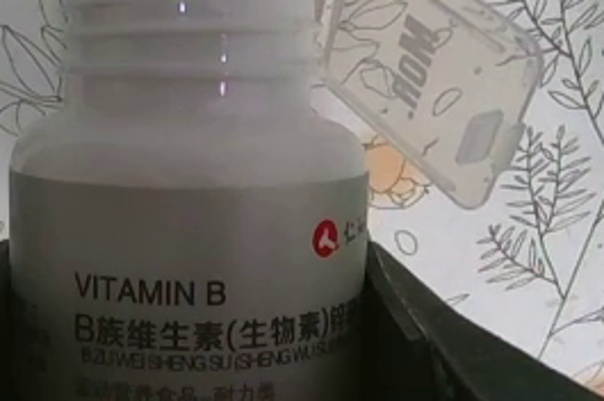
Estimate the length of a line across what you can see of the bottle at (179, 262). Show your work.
True span ≈ 4.6 cm
Edge pixels: (12, 262), (363, 262)
Apparent span = 363 - 12 = 351 px
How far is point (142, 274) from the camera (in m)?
0.10
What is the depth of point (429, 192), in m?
0.20
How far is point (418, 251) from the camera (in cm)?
20.6
